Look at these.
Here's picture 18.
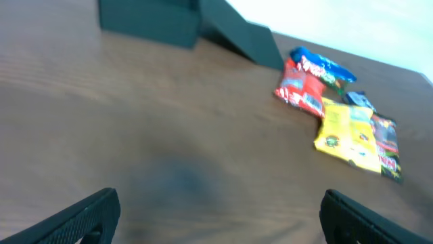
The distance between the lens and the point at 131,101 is 343 mm.
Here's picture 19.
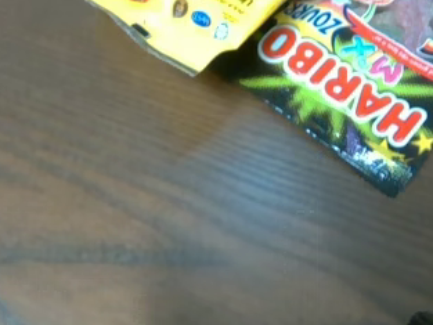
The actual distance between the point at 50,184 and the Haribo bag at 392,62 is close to 184 mm.
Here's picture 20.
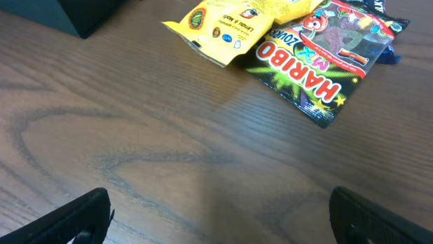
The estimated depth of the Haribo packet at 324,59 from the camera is 233 mm.
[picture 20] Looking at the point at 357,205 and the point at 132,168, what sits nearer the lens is the point at 357,205.
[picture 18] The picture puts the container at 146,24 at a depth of 414 mm.
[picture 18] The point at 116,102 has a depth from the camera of 333 mm.
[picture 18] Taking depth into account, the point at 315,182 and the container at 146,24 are 415 mm apart.
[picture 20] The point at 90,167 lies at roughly 189 mm from the camera.
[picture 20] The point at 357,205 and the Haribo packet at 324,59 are 192 mm apart.
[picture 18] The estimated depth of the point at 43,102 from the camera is 296 mm.
